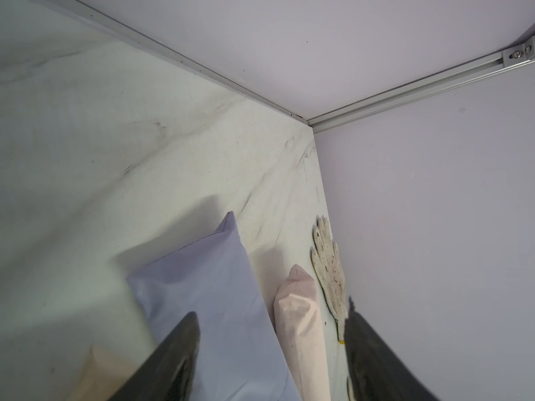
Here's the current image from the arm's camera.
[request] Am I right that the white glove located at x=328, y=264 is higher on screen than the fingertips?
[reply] yep
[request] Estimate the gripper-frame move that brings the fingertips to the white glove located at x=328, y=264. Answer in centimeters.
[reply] right by 9.9 centimeters, down by 21.2 centimeters and forward by 26.7 centimeters
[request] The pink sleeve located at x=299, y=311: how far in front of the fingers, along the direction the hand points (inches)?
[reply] approx. 3.3 inches
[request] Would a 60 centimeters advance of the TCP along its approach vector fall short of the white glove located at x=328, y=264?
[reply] nope
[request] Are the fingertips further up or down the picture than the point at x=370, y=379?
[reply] up
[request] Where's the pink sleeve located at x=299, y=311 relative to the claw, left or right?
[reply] right
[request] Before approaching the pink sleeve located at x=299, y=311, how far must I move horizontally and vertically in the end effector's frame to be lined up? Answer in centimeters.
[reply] right by 2.2 centimeters and down by 10.2 centimeters
